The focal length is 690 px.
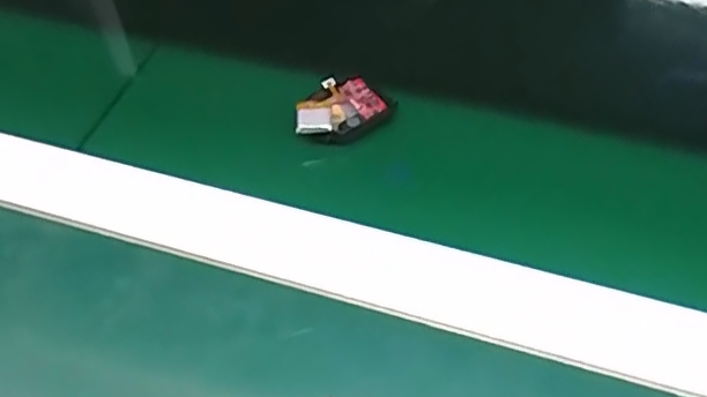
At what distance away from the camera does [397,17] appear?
0.956 meters

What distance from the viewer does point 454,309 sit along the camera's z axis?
0.996ft

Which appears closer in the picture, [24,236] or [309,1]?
[24,236]

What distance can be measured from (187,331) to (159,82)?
155 mm

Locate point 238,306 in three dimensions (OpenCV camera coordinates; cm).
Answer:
(-5.1, 4.8, 30.7)

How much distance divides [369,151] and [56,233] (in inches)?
6.35

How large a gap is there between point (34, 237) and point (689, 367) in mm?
293

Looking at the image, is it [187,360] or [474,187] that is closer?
[187,360]

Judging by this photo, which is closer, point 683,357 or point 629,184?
point 683,357

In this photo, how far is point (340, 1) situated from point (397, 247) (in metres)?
0.583

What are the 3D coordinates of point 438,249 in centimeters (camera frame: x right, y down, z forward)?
(4.0, 2.4, 32.3)

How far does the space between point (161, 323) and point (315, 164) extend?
12.2 cm

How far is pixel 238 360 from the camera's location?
29.6 cm

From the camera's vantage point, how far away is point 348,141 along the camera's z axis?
1.209 ft

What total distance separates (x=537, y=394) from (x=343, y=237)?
0.358ft

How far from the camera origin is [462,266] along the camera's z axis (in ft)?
1.041

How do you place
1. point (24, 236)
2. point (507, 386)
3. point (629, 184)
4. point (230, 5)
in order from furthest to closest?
point (230, 5) → point (629, 184) → point (24, 236) → point (507, 386)

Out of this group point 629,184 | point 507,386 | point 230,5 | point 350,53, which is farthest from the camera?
point 350,53

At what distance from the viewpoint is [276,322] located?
1.002 feet

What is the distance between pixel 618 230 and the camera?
36.7 centimetres

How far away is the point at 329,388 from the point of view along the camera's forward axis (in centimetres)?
28.6

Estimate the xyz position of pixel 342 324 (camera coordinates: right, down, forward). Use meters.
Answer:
(-0.005, 0.056, 0.305)

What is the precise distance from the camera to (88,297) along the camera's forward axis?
0.310 m
